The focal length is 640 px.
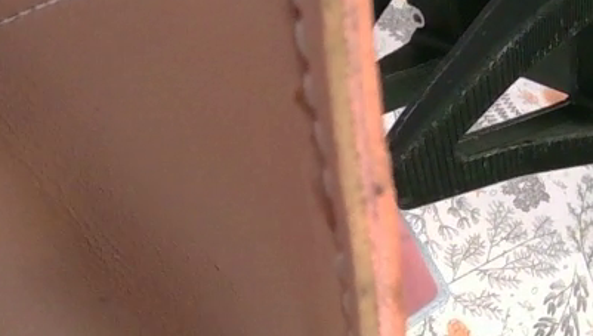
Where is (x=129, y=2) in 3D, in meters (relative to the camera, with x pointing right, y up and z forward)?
(-0.021, 0.021, 0.082)

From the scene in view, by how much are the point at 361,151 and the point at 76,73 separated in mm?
48

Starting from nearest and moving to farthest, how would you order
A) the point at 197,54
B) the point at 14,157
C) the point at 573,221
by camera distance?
the point at 197,54, the point at 14,157, the point at 573,221

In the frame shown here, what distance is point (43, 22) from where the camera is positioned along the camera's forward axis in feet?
0.301

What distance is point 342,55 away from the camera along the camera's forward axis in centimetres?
6.5

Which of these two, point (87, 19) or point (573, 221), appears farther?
point (573, 221)

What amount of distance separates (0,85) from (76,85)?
16mm

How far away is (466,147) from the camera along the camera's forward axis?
0.131 metres

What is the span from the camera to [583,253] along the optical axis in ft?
1.738

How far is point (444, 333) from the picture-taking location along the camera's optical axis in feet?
1.435

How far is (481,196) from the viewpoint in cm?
52.7

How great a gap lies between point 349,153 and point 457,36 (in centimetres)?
12.2

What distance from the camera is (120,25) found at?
0.278 feet

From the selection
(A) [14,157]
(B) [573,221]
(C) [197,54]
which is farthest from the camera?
(B) [573,221]

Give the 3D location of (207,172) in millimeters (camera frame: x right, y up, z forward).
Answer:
(-12, -1, 92)

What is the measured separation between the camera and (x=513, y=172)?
135 mm

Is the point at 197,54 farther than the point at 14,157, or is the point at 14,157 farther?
the point at 14,157

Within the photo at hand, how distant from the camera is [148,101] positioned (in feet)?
0.296

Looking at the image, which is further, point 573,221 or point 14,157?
point 573,221

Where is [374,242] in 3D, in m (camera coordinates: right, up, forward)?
(0.008, -0.008, 0.066)

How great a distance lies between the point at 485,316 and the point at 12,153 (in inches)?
16.12

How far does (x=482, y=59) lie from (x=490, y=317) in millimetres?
380
